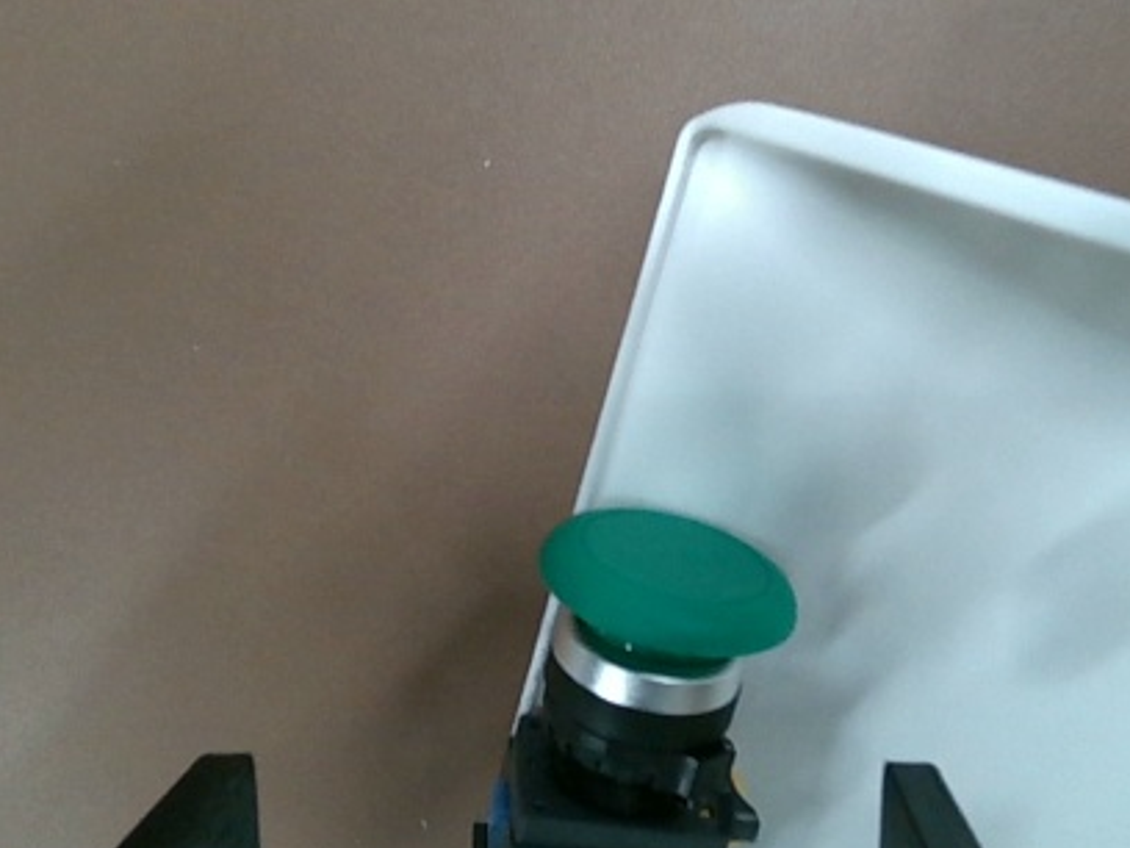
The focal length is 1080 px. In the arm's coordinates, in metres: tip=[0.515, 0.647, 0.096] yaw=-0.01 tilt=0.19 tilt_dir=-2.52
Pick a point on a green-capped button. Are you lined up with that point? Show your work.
Green-capped button: pixel (663, 583)
Spot straight below the gripper: (607, 712)
Gap right in the image ≈ 0.008 m
Gap up in the image ≈ 0.020 m
Image right, in the arm's axes = (cos(yaw), sin(yaw)) = (cos(-0.01), sin(-0.01)) = (1.000, -0.010)
Image up, in the arm's axes = (-sin(yaw), cos(yaw)) = (0.010, 1.000)
Move = gap right * image right + gap up * image up = 0.008 * (1.000, -0.010) + 0.020 * (0.010, 1.000) = (0.008, 0.020) m
New position = tip + move = (0.515, 0.647) + (0.008, 0.020) = (0.523, 0.667) m
Length of the move = sqrt(0.008^2 + 0.020^2) = 0.022 m
Lined up (within 0.02 m)? 0.022 >= 0.02, so no
